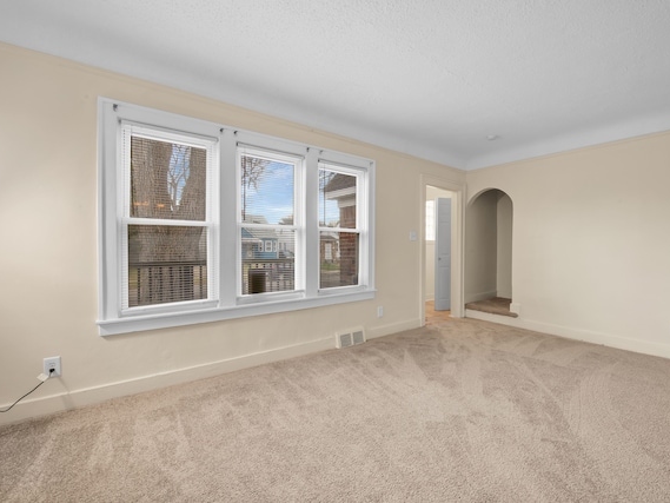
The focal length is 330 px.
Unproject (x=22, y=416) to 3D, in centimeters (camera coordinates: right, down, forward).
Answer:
(-202, 107, 219)

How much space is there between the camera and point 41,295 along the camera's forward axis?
2229 millimetres

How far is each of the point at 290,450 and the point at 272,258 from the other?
181cm

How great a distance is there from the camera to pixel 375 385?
2680mm

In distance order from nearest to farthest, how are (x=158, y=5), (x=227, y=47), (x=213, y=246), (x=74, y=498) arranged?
(x=74, y=498) < (x=158, y=5) < (x=227, y=47) < (x=213, y=246)

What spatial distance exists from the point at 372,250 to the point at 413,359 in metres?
1.33

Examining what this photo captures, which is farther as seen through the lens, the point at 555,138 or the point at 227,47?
the point at 555,138

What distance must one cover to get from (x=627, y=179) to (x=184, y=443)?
16.0 feet

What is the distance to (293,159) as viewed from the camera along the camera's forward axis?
11.1 feet

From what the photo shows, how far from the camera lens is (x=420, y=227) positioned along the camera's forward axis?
4.44m

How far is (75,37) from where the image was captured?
225 cm

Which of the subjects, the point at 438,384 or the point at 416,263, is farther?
the point at 416,263

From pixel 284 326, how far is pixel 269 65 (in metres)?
2.31

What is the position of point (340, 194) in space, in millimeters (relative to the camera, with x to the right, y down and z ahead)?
(73, -650, 3759)

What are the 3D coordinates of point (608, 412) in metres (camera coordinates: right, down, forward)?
(1.89, 1.11, 2.20)

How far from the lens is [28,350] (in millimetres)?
2202

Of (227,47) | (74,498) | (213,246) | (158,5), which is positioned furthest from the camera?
(213,246)

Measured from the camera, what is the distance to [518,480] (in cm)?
158

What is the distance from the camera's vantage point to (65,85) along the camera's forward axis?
2.28 metres

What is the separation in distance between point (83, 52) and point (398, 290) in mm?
3735

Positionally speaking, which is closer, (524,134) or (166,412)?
(166,412)

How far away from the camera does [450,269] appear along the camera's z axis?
5.66m

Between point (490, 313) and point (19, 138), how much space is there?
5.36m
